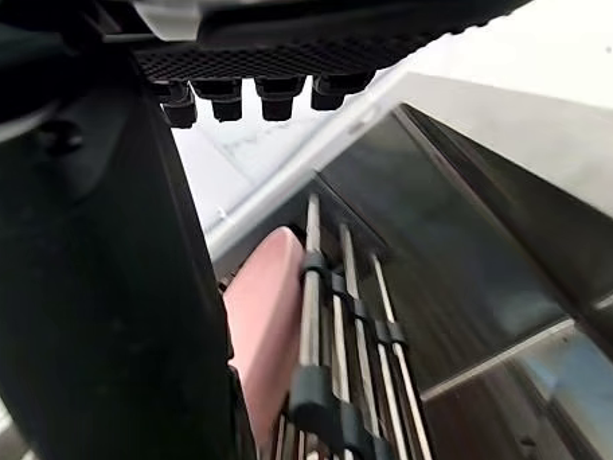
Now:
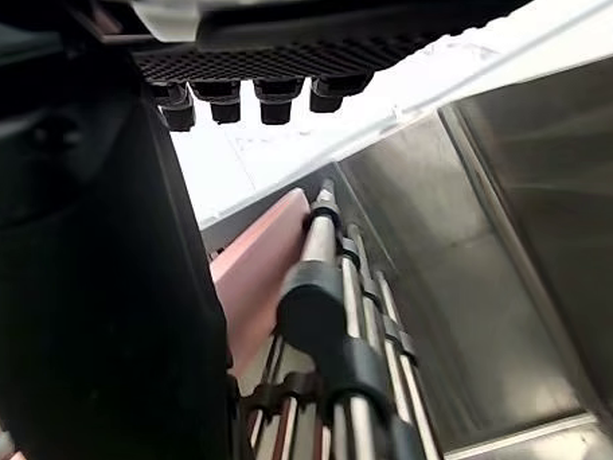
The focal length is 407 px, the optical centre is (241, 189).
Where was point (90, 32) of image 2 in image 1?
on the gripper
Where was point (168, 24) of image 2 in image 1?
on the gripper
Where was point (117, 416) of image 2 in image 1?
on the gripper
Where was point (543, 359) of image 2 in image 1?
[522, 284]
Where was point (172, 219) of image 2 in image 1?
on the gripper
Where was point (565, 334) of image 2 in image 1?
[535, 261]
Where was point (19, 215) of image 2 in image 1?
on the gripper
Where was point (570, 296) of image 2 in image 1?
[533, 233]
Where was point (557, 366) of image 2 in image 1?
[534, 287]
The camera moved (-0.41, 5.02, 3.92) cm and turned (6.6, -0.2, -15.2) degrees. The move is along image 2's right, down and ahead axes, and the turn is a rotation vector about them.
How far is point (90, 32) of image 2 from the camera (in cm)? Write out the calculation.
Same point in image 1: it moves with the camera, so can't triangulate
Estimated depth ≈ 5.6 cm
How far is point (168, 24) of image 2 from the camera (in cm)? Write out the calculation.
Same point in image 1: it moves with the camera, so can't triangulate
Estimated depth ≈ 6.0 cm
